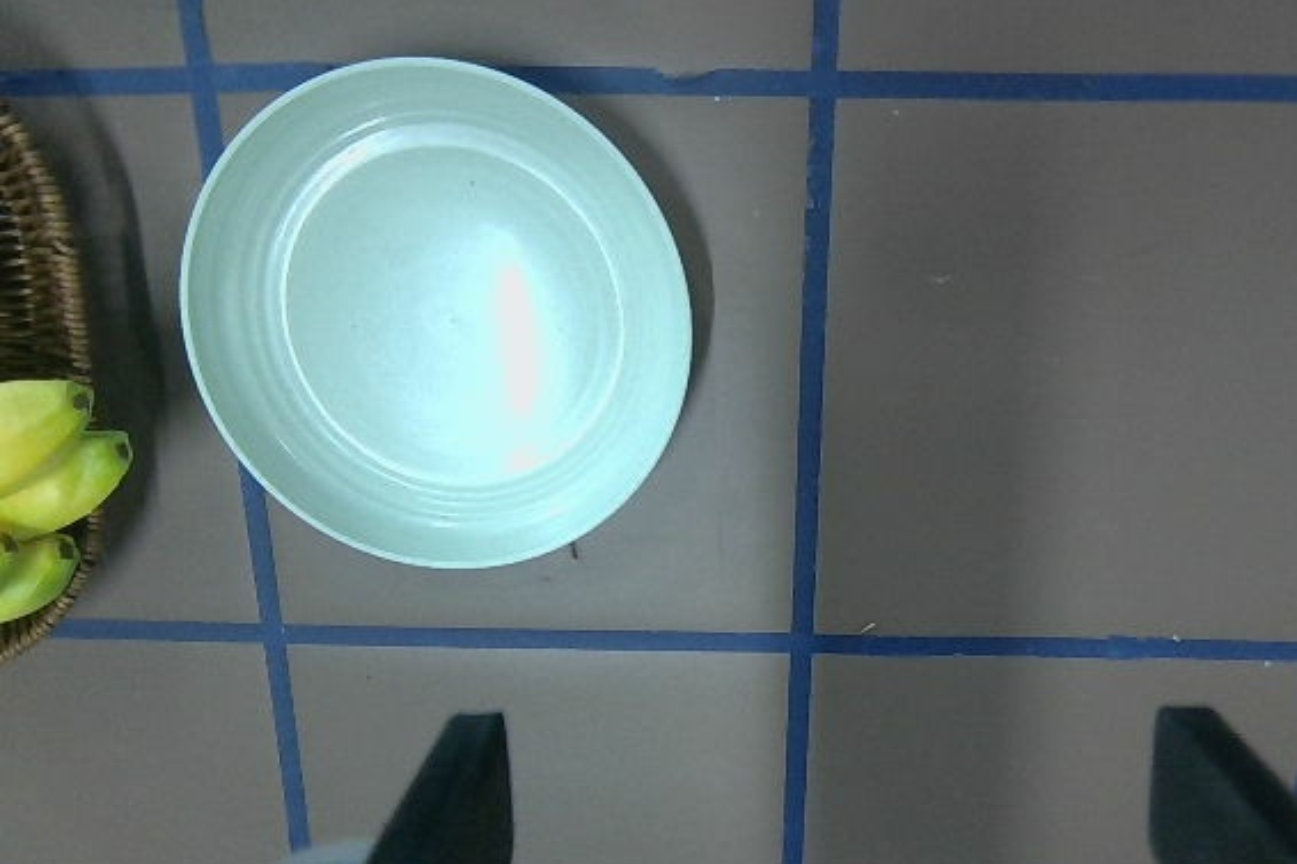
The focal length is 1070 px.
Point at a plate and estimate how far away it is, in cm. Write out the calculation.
Position in the image: (441, 326)
Edge pixels: (182, 312), (688, 312)
Size in the image = 688 - 182 = 506 px
Physical size ~ 19.3 cm
Distance = focal length * physical size / size in the image = 1070 * 19.3 / 506 = 40.8 cm
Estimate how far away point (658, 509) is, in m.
0.459
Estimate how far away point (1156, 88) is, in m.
0.403
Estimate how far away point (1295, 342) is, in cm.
43.3
